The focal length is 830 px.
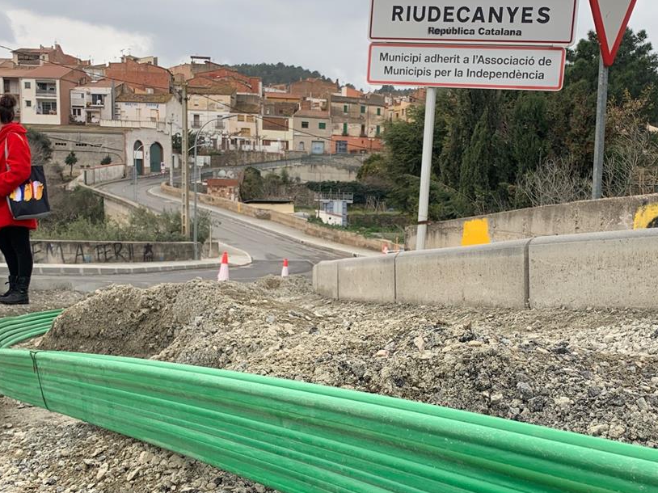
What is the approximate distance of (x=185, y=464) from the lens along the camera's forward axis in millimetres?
3272

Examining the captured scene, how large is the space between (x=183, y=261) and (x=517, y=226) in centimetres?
1848

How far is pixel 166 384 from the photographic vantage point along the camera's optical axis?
3262mm

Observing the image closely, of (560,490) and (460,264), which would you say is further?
(460,264)

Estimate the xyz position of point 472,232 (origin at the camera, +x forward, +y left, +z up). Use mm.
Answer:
(11822, -2053, 201)

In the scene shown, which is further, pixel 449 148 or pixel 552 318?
pixel 449 148

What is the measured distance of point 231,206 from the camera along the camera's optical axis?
71708 mm

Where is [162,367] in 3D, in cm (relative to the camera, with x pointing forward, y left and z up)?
(335, 66, -49)

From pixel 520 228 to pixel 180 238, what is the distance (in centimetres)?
2282

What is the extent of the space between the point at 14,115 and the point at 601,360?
21.3ft

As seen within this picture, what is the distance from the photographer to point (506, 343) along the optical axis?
148 inches

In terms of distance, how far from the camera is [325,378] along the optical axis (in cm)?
367

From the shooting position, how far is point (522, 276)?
221 inches

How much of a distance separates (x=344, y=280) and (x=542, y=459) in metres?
6.23

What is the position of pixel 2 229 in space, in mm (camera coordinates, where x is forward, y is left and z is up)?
(8175, 3079, 141)

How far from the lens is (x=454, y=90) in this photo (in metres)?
30.8

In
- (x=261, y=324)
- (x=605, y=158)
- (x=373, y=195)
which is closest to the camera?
(x=261, y=324)

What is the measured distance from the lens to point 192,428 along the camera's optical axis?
10.4 feet

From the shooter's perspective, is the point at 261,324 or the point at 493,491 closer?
the point at 493,491

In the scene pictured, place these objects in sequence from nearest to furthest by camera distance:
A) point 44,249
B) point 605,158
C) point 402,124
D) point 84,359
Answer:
point 84,359
point 605,158
point 44,249
point 402,124

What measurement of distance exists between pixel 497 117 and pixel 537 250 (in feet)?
72.2

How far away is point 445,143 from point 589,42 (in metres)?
9.82

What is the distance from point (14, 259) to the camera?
845 centimetres
